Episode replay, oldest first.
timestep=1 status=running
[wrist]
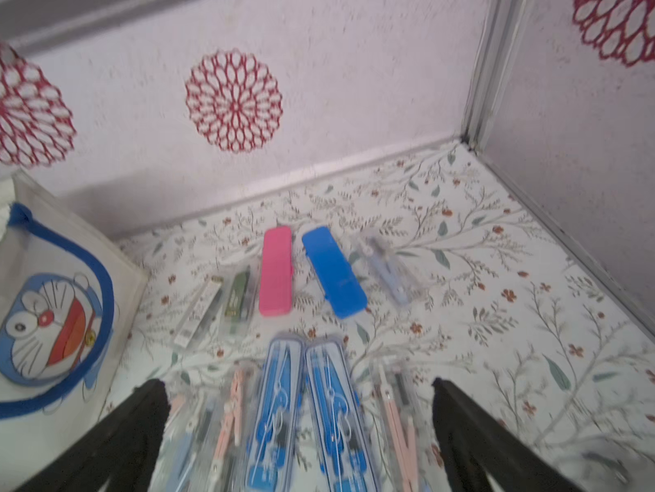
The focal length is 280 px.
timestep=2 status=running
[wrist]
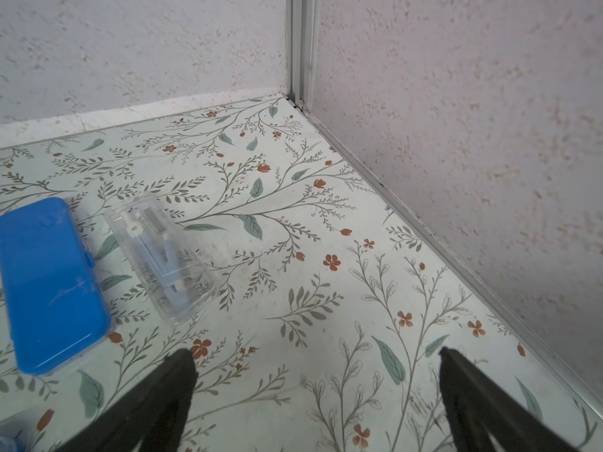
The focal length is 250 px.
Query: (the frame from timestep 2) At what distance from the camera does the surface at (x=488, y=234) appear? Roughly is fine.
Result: 26 centimeters
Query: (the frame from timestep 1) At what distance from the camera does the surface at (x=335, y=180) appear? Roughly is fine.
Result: 58 centimeters
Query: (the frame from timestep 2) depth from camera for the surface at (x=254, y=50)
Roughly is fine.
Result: 43 centimeters
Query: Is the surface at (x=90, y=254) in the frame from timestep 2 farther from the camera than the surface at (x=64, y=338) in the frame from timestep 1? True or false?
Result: false
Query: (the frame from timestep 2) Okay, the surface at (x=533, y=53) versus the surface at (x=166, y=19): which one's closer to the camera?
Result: the surface at (x=533, y=53)
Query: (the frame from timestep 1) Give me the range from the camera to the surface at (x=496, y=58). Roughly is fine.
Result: 50 centimeters
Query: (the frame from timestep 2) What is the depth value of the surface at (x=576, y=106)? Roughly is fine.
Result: 17 centimeters
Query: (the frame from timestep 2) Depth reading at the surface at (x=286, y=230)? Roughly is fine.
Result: 27 centimeters
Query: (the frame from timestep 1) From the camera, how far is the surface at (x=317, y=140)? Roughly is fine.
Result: 58 centimeters
